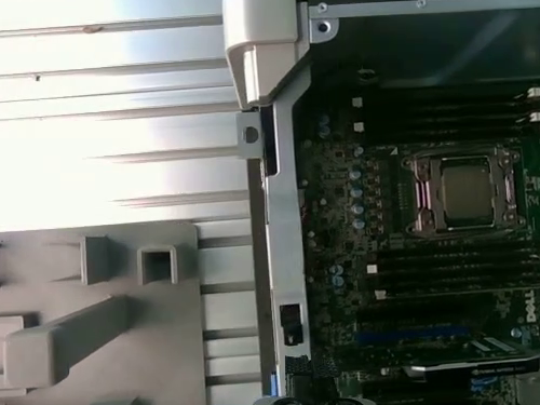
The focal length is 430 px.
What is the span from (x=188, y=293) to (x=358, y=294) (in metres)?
0.143

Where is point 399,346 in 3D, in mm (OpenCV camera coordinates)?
(99, 110, 321)

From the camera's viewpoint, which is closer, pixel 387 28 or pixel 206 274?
pixel 387 28

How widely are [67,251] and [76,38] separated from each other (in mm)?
189

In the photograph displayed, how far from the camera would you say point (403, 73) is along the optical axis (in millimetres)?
338

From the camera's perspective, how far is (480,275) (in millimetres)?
349

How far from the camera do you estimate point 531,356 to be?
11.10 inches

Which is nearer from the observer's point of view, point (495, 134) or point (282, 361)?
point (282, 361)

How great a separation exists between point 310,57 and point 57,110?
0.859 feet

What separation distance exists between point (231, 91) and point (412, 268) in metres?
0.217

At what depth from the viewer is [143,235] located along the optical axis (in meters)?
0.370

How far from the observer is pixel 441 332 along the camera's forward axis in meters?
0.341

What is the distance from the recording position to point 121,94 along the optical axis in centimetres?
38.3

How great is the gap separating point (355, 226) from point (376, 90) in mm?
117

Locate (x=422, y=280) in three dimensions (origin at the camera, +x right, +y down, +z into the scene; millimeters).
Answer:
(127, 65, 349)

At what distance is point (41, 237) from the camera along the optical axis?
0.369 m

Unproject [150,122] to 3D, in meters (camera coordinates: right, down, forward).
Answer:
(-0.105, -0.070, 0.381)

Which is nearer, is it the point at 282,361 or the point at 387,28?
the point at 282,361

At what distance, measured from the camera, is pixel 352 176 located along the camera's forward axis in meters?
0.351

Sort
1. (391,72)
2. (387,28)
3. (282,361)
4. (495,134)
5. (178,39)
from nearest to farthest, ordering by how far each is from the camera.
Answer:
1. (282,361)
2. (387,28)
3. (391,72)
4. (495,134)
5. (178,39)

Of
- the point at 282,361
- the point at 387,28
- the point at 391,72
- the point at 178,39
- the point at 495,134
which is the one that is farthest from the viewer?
the point at 178,39

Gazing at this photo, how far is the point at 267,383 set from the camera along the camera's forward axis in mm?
353

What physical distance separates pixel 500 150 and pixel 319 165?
0.155 m
